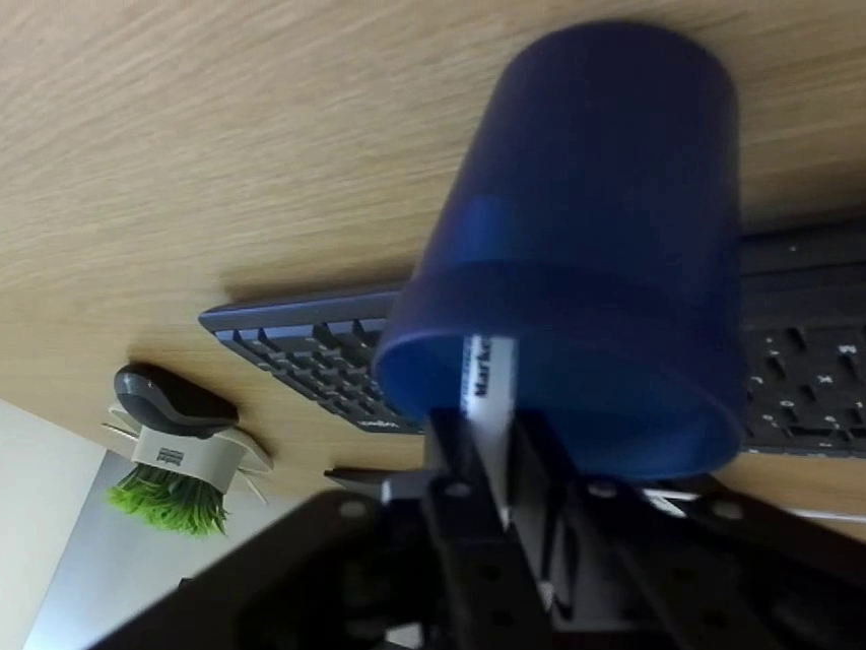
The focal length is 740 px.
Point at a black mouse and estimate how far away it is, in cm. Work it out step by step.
Pixel: (165, 401)
Opposite edges: (115, 378), (219, 430)
Apparent span = √((219 - 115)² + (430 - 378)²) = 116 px
Physical span ≈ 8.7 cm
Depth = focal length × physical span / apparent span = 740 × 8.7 / 116 = 55.5 cm
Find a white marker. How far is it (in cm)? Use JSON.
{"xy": [500, 413], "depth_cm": 15.8}
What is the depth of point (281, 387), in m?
0.505
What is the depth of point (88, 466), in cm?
108.7
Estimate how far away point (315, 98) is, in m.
0.223
